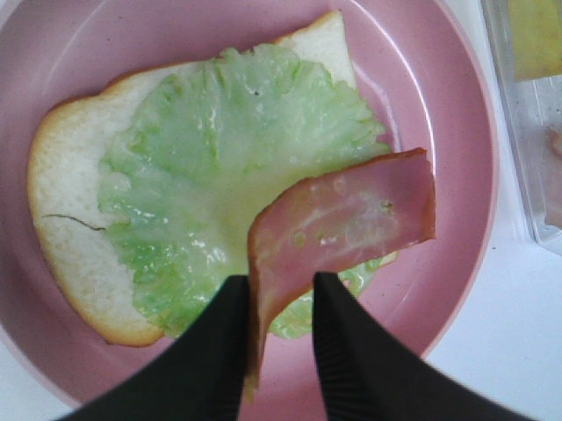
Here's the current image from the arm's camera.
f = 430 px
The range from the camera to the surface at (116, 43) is 16.5 centimeters.
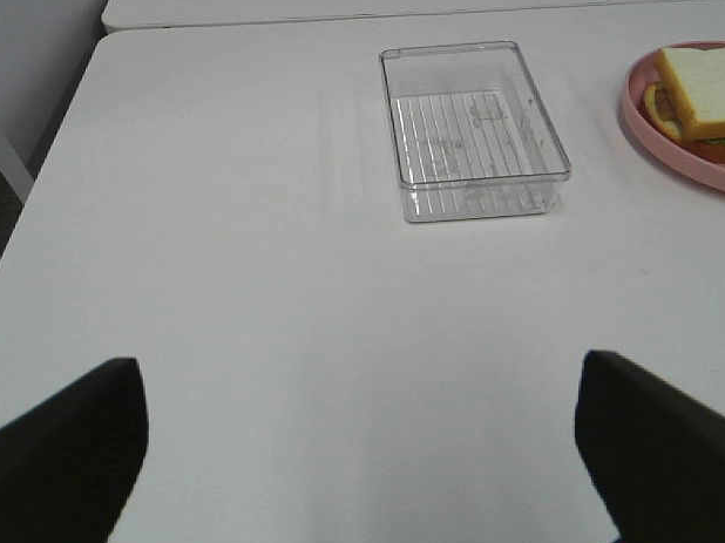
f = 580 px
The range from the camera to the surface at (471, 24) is 66.9 centimeters.
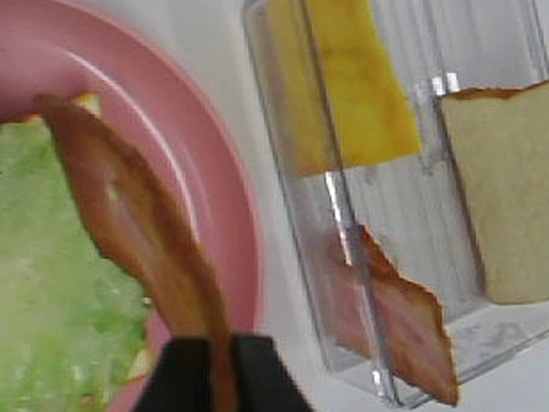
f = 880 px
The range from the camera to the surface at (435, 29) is 45.2 centimeters.
